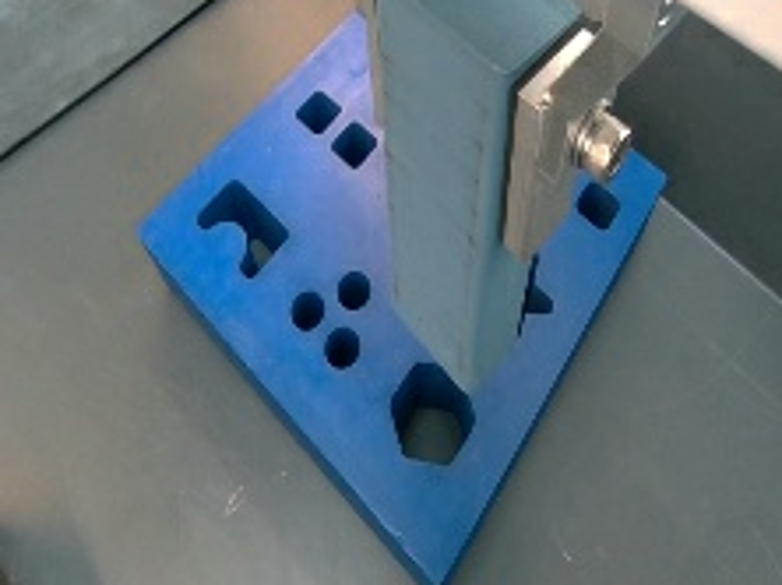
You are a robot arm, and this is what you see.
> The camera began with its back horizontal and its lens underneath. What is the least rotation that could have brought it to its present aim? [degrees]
29
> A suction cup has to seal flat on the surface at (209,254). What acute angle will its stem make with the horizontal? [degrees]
90
